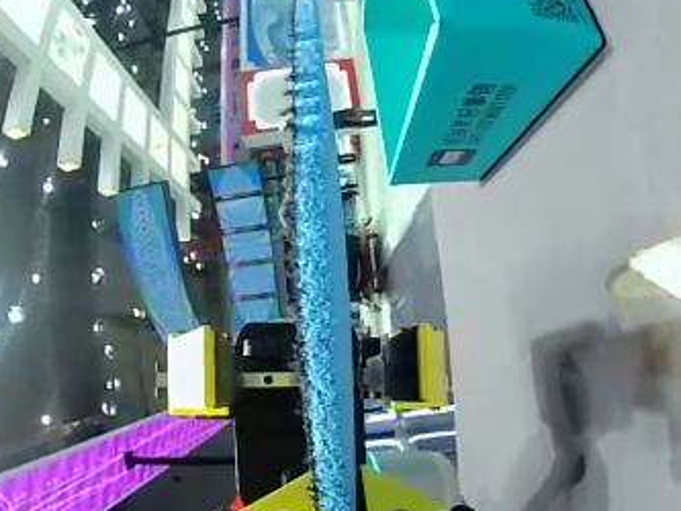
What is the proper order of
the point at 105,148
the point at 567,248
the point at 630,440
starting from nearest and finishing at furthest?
the point at 630,440, the point at 567,248, the point at 105,148

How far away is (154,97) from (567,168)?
9.032 metres

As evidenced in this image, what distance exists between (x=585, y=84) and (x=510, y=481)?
545mm

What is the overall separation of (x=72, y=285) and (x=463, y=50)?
7.427 metres

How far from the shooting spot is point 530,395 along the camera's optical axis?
0.489m

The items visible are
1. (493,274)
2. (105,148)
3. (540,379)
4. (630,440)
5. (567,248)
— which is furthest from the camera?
(105,148)

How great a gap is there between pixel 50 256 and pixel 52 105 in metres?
2.512

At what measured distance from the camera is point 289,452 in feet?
0.619

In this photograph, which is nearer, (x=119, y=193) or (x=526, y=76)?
(x=526, y=76)

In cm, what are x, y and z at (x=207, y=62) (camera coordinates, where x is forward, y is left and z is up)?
(816.8, 273.3, 411.1)

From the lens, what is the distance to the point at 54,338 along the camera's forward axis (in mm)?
5665

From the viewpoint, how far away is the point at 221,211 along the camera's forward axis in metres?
7.671

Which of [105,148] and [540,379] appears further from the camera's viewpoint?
[105,148]

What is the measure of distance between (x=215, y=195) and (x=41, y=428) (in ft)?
16.489

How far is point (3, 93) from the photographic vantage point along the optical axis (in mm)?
4588

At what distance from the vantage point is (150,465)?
677.3cm

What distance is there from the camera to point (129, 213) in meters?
7.022

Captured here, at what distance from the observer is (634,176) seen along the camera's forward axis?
0.269m

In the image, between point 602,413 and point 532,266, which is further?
point 532,266

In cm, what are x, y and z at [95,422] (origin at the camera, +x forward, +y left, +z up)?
(627.0, 430.7, -276.5)

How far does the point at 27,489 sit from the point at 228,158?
6.659 metres

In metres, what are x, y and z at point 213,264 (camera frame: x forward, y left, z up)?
(7.754, 2.327, -0.134)

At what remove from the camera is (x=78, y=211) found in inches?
250.85
